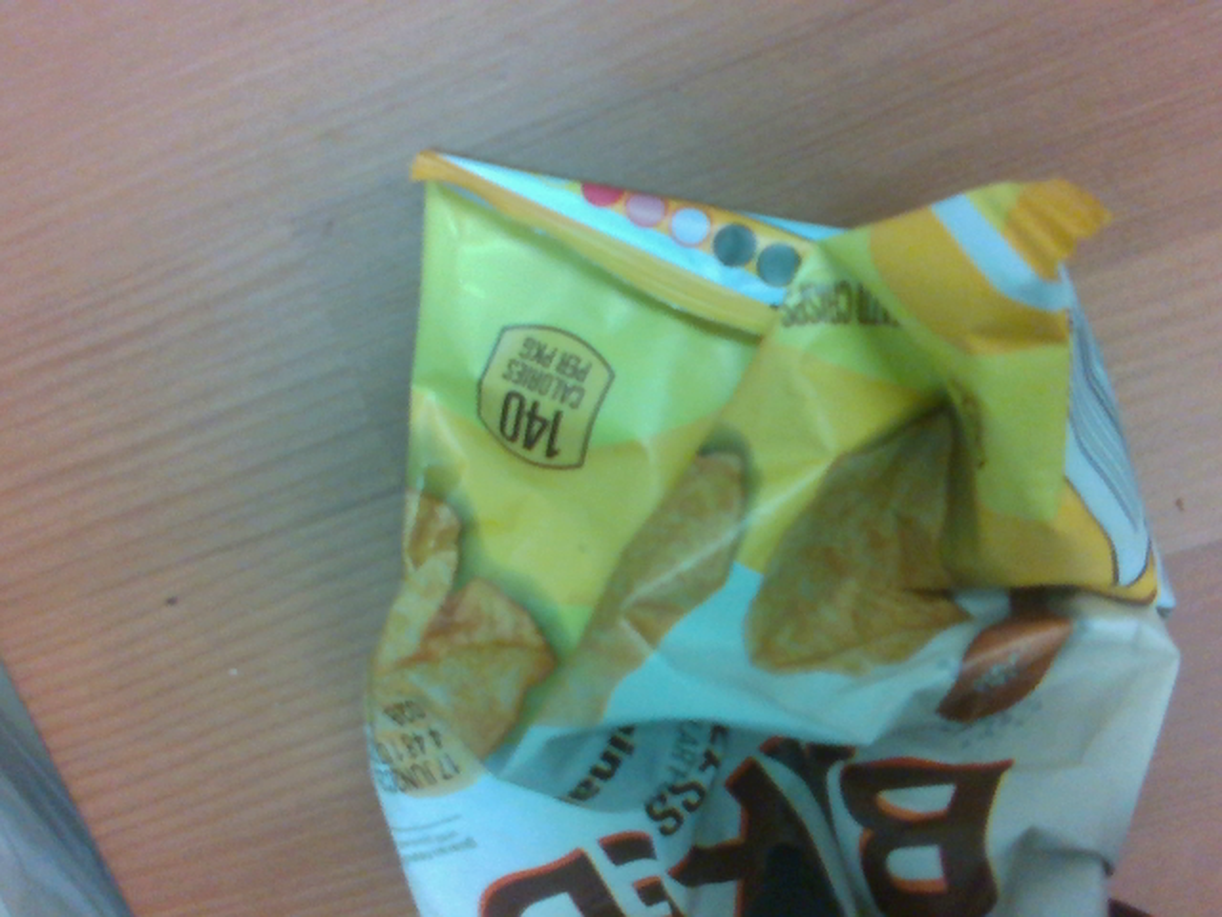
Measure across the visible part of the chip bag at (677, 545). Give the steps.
Real size ≈ 9.4 cm
Edge pixels: (405, 533), (1160, 568)
Apparent size = √((1160 − 405)² + (568 − 533)²) = 756 px
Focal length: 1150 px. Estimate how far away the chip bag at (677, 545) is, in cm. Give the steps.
Distance from the camera = focal length × real size / apparent size = 1150 × 9.4 / 756 = 14.3 cm
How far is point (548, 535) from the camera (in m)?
0.155
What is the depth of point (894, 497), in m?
0.134
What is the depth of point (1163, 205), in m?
0.156
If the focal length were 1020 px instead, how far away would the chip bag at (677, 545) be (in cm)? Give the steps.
Distance from the camera = focal length × real size / apparent size = 1020 × 9.4 / 756 = 12.7 cm
